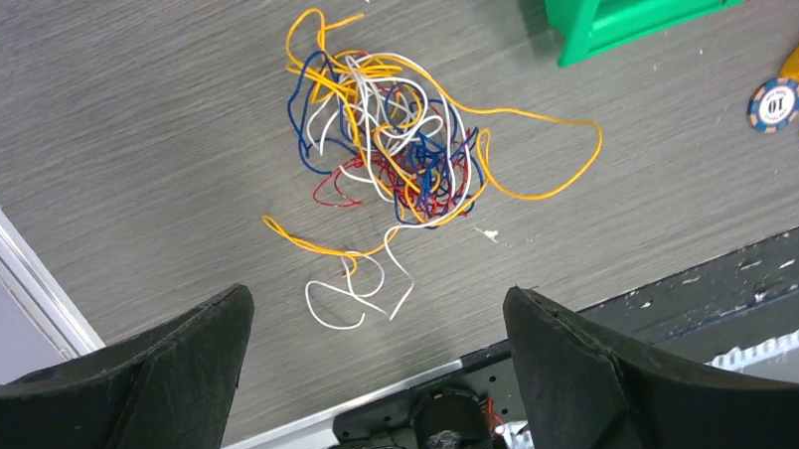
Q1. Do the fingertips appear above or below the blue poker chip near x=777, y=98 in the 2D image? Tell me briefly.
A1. In the 2D image, the fingertips are below the blue poker chip near x=777, y=98.

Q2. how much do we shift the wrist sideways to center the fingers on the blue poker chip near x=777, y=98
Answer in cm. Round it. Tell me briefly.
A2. Approximately 29cm right.

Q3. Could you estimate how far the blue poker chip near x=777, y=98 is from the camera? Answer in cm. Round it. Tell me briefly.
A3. Looks like 32cm.

